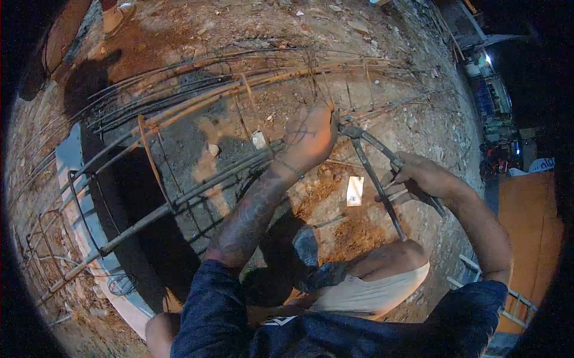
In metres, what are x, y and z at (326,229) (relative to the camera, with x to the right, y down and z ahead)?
(0.138, 0.192, 0.648)

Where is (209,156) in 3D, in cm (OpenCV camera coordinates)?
(-22.8, -5.9, 49.3)

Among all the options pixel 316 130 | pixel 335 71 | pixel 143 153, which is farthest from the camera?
pixel 335 71

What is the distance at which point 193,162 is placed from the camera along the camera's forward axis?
0.481 metres

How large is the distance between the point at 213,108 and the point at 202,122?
0.058 metres

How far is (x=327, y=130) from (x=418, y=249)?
30.4 centimetres

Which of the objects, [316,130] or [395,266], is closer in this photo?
[316,130]

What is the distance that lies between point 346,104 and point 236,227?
2.223ft

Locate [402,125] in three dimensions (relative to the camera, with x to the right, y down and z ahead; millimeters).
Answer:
(669, -302, 899)

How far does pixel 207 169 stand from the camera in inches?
19.65

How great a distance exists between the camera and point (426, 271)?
25.0cm

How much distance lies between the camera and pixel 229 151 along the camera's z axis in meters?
0.524

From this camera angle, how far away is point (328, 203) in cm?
64.9

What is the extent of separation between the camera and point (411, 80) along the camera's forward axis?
1077mm

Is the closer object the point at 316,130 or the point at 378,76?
the point at 316,130

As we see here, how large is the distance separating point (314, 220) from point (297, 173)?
41.0cm

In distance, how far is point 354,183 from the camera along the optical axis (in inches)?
27.57

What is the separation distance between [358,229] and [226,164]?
0.565 metres

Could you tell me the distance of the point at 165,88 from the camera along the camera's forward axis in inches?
17.23

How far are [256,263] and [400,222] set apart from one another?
754 mm

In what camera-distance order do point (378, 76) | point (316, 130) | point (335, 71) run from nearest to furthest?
point (316, 130), point (335, 71), point (378, 76)

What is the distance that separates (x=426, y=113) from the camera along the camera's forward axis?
3.687 ft

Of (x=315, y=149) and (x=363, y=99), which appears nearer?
(x=315, y=149)
